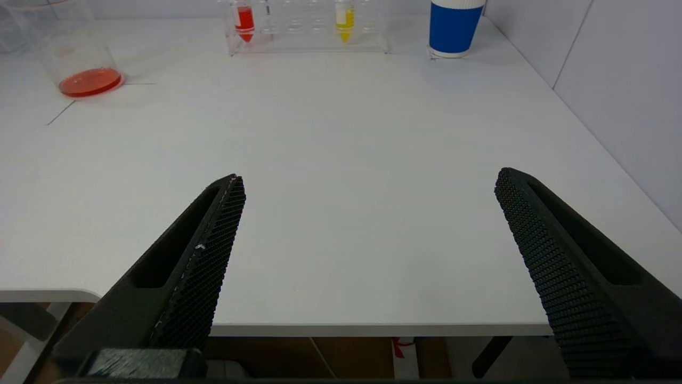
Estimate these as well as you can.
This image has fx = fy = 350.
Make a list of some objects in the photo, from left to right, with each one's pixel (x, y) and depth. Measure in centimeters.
1. clear plastic cup: [67, 41]; 39.0 cm
2. clear test tube rack: [282, 26]; 58.4 cm
3. blue paper cup: [453, 23]; 45.8 cm

